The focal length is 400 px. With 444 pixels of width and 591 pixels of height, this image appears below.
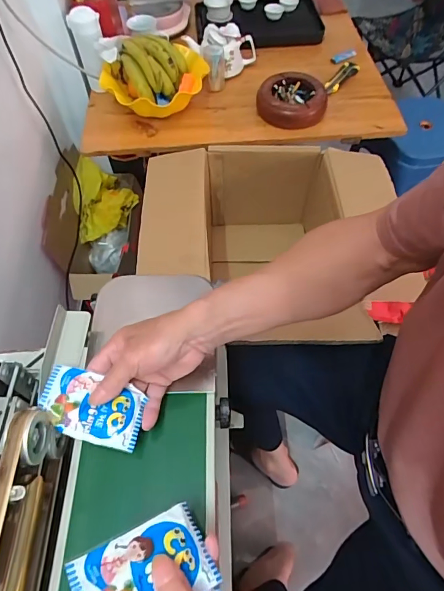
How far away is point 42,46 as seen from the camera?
82.0cm

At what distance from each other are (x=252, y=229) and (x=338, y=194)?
0.234 meters

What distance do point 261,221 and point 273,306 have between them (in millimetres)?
659

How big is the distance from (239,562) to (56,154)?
1047 mm

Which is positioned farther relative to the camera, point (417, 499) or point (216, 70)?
point (216, 70)

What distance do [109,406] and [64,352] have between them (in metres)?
0.105

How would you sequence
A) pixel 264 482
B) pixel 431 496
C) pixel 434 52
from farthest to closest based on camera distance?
pixel 434 52 → pixel 264 482 → pixel 431 496

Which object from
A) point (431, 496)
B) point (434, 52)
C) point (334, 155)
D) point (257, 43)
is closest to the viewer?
point (431, 496)

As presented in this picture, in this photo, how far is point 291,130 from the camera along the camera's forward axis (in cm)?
94.5

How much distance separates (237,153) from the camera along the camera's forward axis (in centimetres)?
88.7

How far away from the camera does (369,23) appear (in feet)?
5.395

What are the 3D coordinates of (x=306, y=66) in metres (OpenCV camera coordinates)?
(0.256, -0.695, 1.192)

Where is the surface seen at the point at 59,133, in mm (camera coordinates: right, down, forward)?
(-431, -434, 1076)

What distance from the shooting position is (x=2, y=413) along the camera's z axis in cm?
39.1

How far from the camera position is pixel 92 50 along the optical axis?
35.29 inches

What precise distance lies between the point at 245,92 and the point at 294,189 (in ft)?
1.005

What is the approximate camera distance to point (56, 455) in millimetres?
432

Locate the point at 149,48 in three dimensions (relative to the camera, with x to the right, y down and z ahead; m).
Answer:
(-0.162, -0.555, 0.894)

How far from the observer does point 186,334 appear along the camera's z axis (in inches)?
16.00

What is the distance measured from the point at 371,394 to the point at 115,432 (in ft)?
1.303

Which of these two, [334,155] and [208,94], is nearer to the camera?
[334,155]

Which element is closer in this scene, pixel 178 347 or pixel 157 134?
pixel 178 347

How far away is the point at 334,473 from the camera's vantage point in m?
1.025
